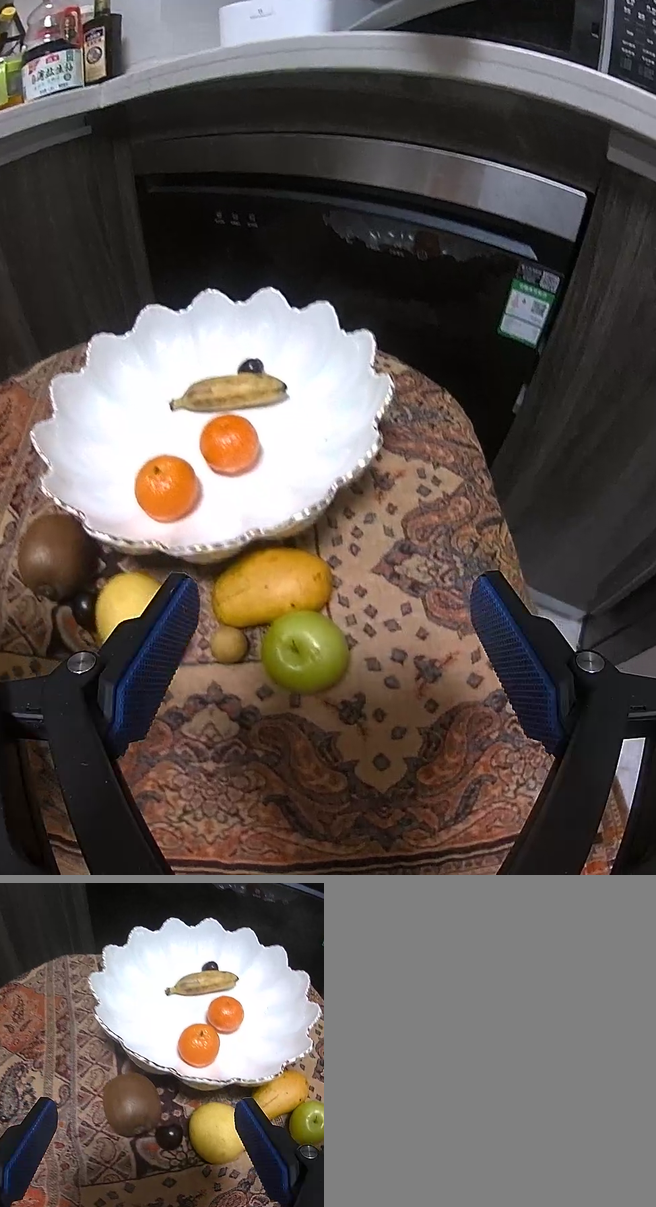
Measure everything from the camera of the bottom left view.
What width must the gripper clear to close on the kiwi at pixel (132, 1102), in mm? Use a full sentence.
To fit around the kiwi at pixel (132, 1102), the fingers should spread 53 mm.
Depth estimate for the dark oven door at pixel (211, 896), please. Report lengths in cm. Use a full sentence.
In camera coordinates, the dark oven door at pixel (211, 896) has a depth of 43.6 cm.
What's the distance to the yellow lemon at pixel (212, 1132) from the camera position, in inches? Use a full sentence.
From where the picture was taken, the yellow lemon at pixel (212, 1132) is about 7.9 in away.
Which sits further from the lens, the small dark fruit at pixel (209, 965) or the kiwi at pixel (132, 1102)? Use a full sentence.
Of the two, the kiwi at pixel (132, 1102) and the small dark fruit at pixel (209, 965), the farther is the small dark fruit.
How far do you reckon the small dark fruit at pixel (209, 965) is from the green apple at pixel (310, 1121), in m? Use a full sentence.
The direct distance between the small dark fruit at pixel (209, 965) and the green apple at pixel (310, 1121) works out to 0.256 m.
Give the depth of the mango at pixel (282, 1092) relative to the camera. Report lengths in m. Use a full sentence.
Measured from the camera, the mango at pixel (282, 1092) is 0.232 m away.
